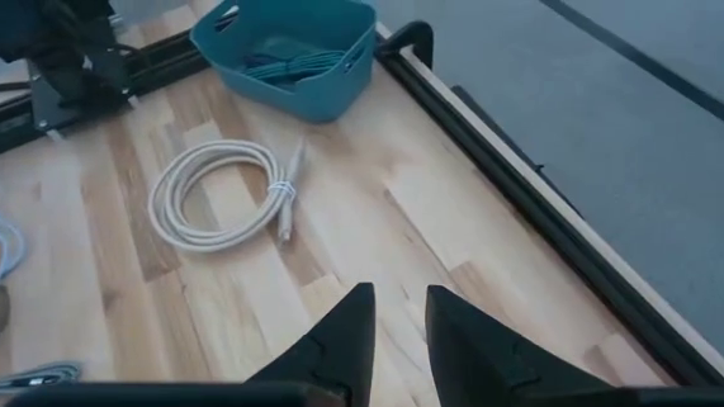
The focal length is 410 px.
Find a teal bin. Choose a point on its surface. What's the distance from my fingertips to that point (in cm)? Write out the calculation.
Where the fingertips would meet: at (402, 299), depth ≈ 10.9 cm
Teal bin: at (283, 29), depth ≈ 56.2 cm
Ahead = object depth − fingertip depth = 56.2 − 10.9 = 45.3 cm
Right of the fingertips ≈ -11.9 cm
Down from the fingertips ≈ -29.3 cm
Distance = √(ahead² + right² + down²) = √(45.3² + (-11.9)² + (-29.3)²) = 55.2 cm
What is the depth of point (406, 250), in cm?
39.8
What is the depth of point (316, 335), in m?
0.07
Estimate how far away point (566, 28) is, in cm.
191.8
